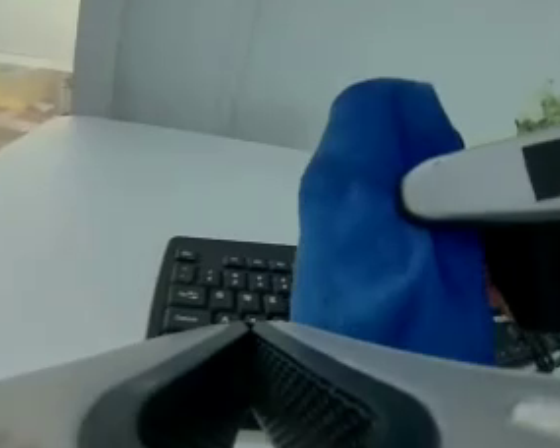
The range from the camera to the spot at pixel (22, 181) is 258 millimeters.
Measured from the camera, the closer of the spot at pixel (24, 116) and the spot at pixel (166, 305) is the spot at pixel (166, 305).
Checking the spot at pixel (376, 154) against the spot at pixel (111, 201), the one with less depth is the spot at pixel (376, 154).
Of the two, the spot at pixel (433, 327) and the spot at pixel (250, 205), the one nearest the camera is the spot at pixel (433, 327).
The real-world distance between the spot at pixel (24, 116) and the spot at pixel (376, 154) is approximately 730 millimeters.
